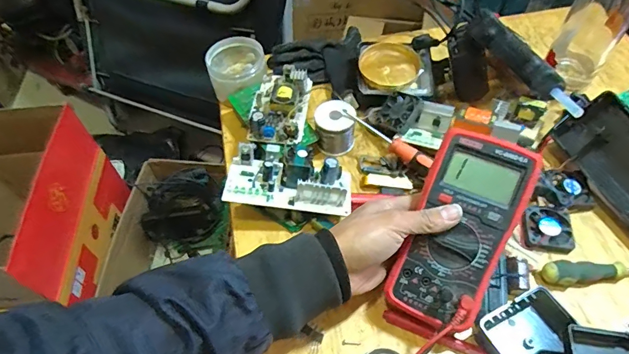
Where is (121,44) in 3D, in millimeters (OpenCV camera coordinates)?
(-464, -315, 1013)

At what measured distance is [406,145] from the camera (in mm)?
518

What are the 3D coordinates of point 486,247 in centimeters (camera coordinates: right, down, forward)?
(15.9, 6.6, 38.8)

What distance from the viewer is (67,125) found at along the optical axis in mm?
840

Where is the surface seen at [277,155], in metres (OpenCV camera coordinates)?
(-0.046, -0.026, 0.518)

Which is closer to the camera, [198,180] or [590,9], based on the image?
[590,9]

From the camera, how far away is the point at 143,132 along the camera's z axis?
121.3 centimetres

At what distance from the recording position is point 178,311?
30.6 cm

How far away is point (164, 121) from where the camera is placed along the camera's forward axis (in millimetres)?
1164

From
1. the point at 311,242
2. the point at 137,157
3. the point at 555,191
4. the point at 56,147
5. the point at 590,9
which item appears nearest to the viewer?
the point at 311,242

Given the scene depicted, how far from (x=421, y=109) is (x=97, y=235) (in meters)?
0.728

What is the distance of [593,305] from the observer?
1.429ft

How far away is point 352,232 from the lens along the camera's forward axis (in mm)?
370

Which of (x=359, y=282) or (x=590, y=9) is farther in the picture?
(x=590, y=9)

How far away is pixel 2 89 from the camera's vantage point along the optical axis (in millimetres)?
1344

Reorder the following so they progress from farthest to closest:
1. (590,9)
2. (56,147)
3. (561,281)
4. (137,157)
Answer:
1. (137,157)
2. (56,147)
3. (590,9)
4. (561,281)

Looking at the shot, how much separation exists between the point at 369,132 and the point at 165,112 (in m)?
0.737

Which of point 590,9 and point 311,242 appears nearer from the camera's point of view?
point 311,242

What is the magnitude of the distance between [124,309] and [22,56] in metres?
1.349

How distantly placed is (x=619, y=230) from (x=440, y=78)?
29.7 centimetres

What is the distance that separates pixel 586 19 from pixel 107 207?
945mm

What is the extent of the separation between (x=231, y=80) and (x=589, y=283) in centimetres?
50.6

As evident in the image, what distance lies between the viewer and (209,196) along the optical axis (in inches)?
40.45
